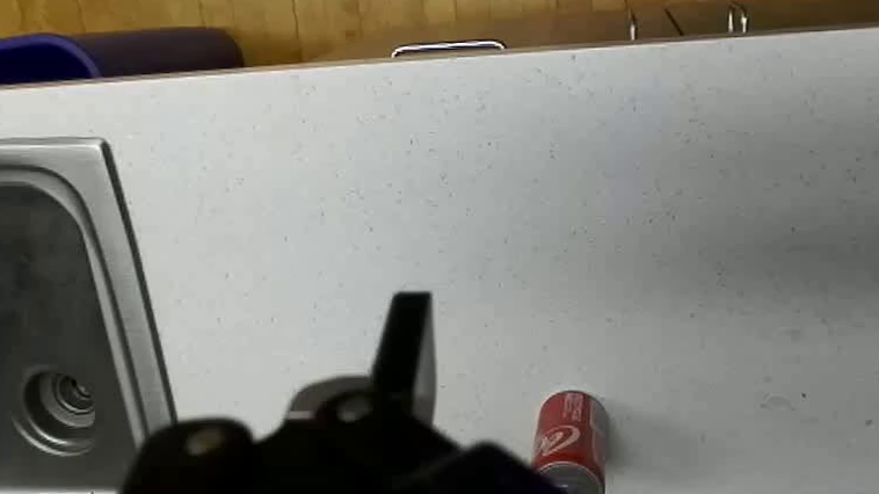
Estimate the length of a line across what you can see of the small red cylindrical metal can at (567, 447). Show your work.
True size ≈ 5.4 cm
Edge pixels: (534, 445), (605, 450)
Apparent size = sqrt((605 - 534)^2 + (450 - 445)^2) = 71 px
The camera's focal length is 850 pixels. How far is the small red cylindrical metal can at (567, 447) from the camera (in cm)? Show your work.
Distance from the camera = focal length * true size / apparent size = 850 * 5.4 / 71 = 64.6 cm
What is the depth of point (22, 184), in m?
0.709
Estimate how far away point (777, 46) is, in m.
0.598
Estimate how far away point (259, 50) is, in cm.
155.1
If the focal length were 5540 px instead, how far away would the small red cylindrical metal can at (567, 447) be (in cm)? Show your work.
Distance from the camera = focal length * true size / apparent size = 5540 * 5.4 / 71 = 421.4 cm
